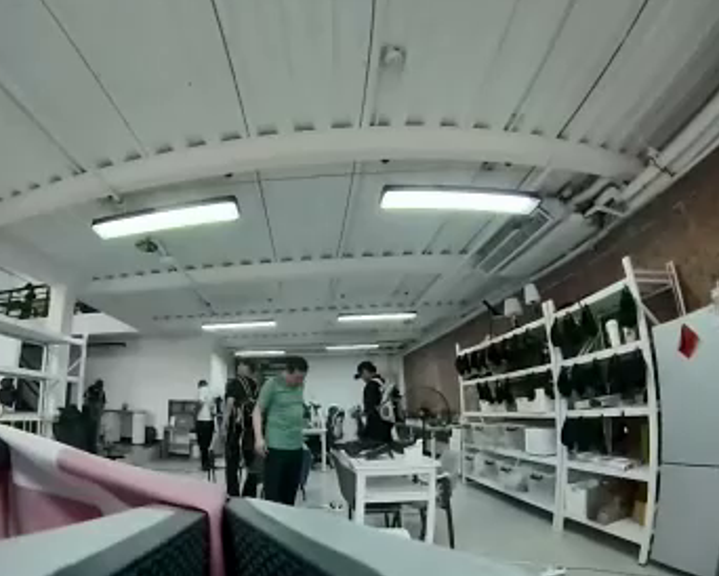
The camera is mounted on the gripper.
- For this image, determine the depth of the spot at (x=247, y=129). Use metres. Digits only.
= 1.924
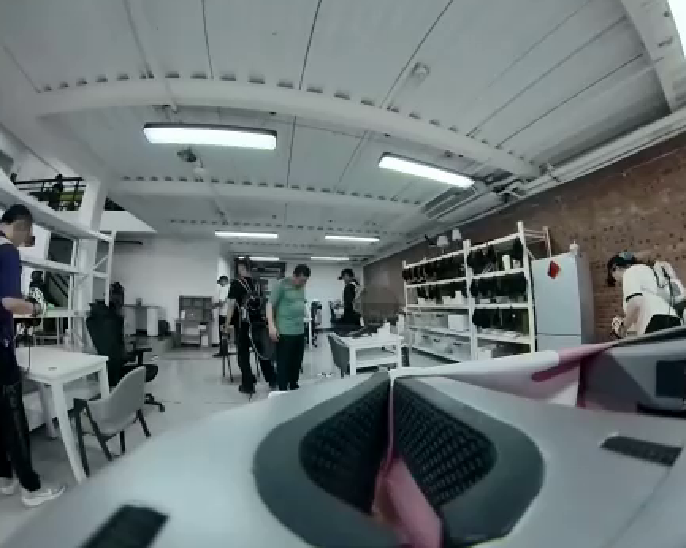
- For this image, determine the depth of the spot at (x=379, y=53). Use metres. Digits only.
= 1.256
